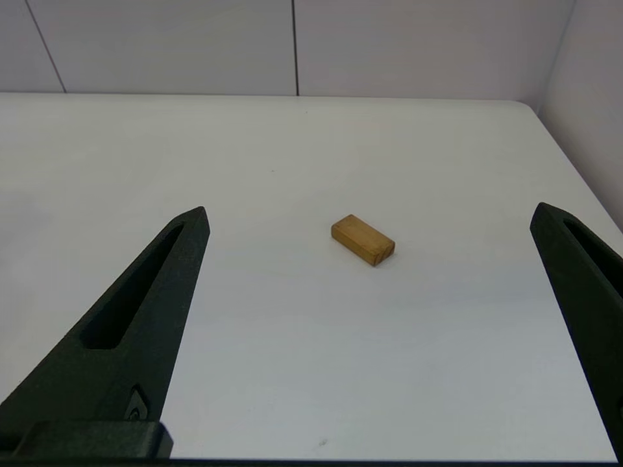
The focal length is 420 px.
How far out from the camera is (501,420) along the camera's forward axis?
0.29 m

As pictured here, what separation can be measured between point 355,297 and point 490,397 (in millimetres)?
133

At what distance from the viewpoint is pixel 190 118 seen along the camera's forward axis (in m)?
0.61

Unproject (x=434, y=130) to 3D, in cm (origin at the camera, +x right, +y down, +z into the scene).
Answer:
(17.7, -14.8, 61.2)

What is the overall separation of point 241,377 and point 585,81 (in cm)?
58.2

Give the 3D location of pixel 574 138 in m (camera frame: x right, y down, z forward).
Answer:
(0.371, -0.134, 0.591)

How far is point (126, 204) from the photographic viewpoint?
1.496 feet

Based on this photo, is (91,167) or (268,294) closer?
(268,294)

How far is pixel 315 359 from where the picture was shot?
0.32m

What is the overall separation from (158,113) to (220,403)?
47.7cm

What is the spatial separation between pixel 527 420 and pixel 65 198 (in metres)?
0.50

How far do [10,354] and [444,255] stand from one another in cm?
39.6

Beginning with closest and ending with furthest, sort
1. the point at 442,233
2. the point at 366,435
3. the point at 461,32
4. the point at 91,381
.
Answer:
1. the point at 91,381
2. the point at 366,435
3. the point at 442,233
4. the point at 461,32

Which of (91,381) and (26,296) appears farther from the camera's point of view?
(26,296)

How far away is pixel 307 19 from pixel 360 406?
526 mm

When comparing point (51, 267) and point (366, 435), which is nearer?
point (366, 435)

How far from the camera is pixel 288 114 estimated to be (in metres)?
0.63

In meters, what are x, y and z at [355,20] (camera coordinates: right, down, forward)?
(0.063, -0.304, 0.598)

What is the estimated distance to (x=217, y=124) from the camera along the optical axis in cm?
60.2

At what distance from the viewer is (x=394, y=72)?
649 millimetres

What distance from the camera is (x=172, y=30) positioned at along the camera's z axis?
605mm

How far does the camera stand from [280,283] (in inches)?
14.96

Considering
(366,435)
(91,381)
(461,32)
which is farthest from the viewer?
(461,32)
